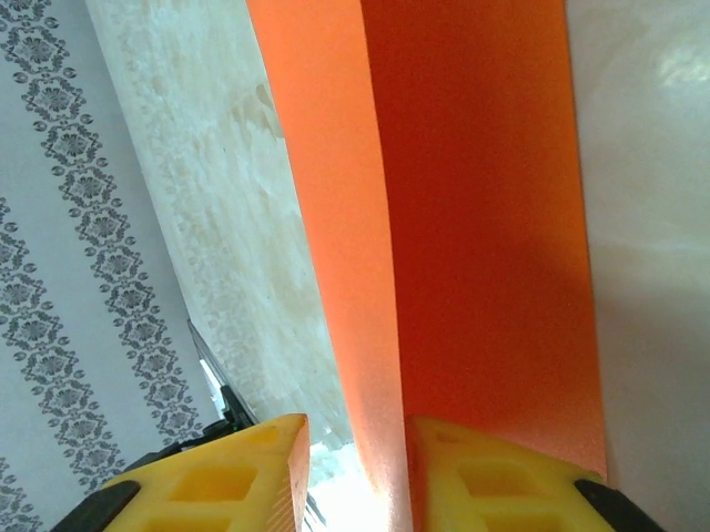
For alignment with the sheet at pixel (476, 221), what lateral step should the arm take? Spell it out.
Twenty-two millimetres to the right
Which direction, up or down in its own view, must the hand go to point right at the sheet at pixel (476, 221)?
Up
From the fingertips, how far forward (along the gripper axis) is the sheet at pixel (476, 221)? Spell it out.
Ten millimetres
